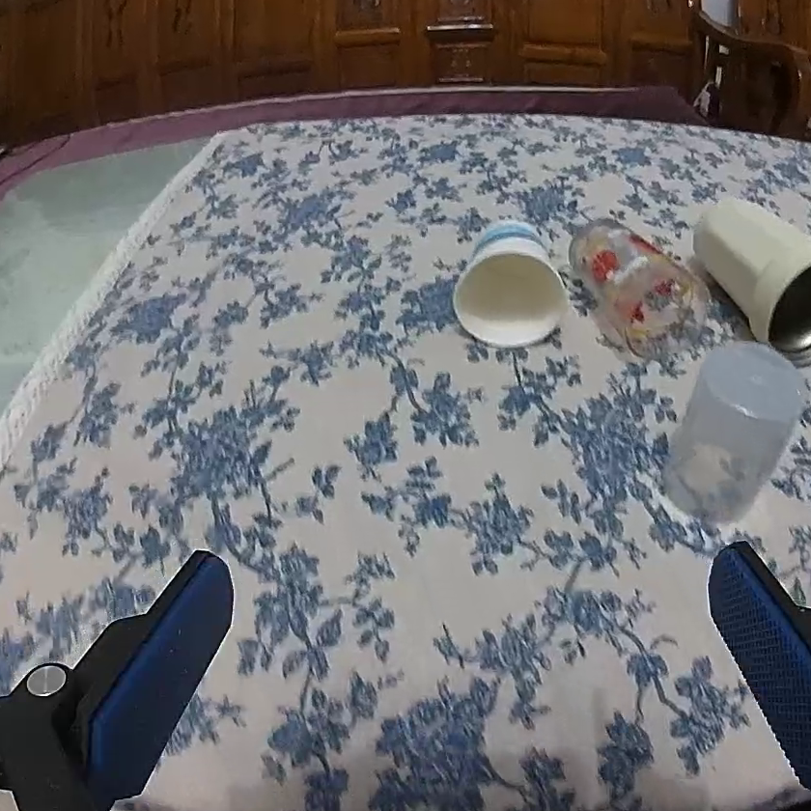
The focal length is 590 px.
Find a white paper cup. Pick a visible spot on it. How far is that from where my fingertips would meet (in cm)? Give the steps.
Where the fingertips would meet: pixel (472, 539), depth ≈ 13.1 cm
White paper cup: pixel (511, 295), depth ≈ 38.4 cm
Ahead = object depth − fingertip depth = 38.4 − 13.1 = 25.3 cm
Right of the fingertips ≈ 2.5 cm
Down from the fingertips ≈ -9.3 cm
Straight-line distance = √(ahead² + right² + down²) = √(25.3² + 2.5² + (-9.3)²) = 27.1 cm
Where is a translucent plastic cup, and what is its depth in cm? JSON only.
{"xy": [733, 434], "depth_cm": 25.7}
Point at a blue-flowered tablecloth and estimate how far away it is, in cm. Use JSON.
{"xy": [377, 502], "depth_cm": 30.5}
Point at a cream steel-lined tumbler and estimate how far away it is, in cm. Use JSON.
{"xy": [776, 280], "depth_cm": 34.7}
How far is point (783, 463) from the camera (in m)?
0.324
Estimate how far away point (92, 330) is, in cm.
41.5
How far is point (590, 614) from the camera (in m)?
0.257
